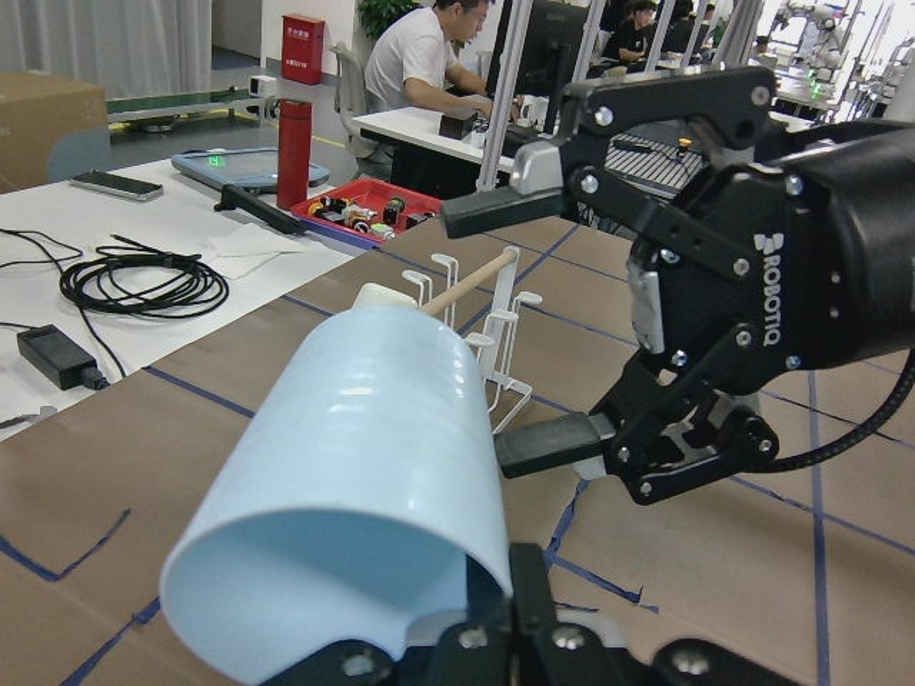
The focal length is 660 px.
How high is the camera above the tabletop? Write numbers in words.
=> forty-five centimetres
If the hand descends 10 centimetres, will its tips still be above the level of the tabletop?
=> yep
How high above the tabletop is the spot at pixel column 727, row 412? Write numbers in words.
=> thirty-two centimetres
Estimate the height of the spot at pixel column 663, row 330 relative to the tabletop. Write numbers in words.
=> thirty-five centimetres
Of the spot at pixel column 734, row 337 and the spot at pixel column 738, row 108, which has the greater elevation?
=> the spot at pixel column 738, row 108
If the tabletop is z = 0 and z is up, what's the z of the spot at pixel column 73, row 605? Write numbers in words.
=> zero centimetres
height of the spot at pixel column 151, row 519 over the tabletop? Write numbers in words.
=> zero centimetres
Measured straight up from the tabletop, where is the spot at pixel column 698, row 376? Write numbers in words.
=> thirty-four centimetres
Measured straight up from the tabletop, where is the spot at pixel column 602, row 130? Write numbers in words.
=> forty-one centimetres
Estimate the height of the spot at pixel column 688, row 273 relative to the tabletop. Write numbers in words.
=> thirty-seven centimetres
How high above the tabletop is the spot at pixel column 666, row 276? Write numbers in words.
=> thirty-seven centimetres
